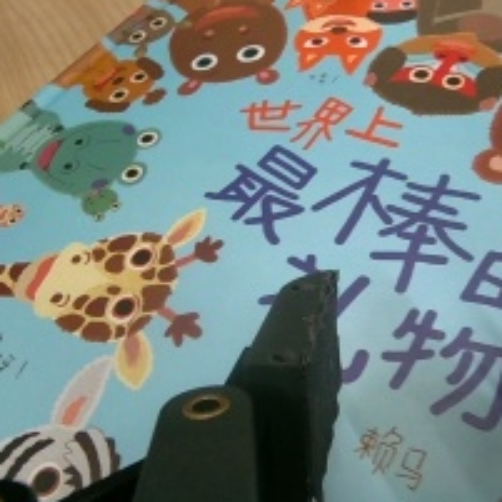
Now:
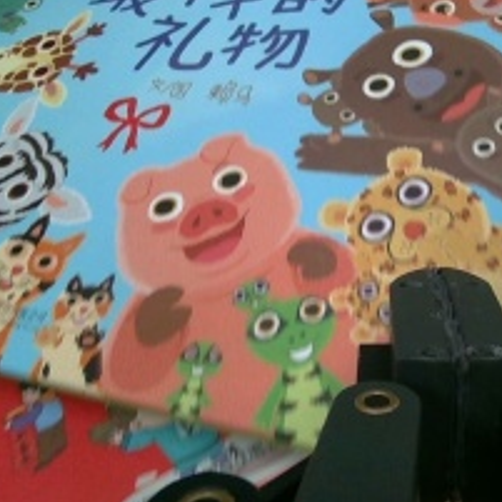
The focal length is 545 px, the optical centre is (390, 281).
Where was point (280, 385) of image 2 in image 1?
out of view
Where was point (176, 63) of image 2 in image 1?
hidden
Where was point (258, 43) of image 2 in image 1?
[438, 358]
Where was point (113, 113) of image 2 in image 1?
hidden
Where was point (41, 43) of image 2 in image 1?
[132, 252]
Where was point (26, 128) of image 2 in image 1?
[86, 419]
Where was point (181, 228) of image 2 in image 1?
out of view
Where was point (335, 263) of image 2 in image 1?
out of view
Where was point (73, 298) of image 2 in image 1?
out of view
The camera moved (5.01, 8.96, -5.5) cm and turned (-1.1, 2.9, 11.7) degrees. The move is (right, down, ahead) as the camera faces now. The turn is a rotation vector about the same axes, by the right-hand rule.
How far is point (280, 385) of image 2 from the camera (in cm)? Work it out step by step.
Same point in image 1: out of view, so can't triangulate
Depth by eye: about 11.5 cm
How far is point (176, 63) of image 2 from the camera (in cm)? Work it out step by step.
Same point in image 1: hidden, so can't triangulate
Depth by eye: about 17.6 cm
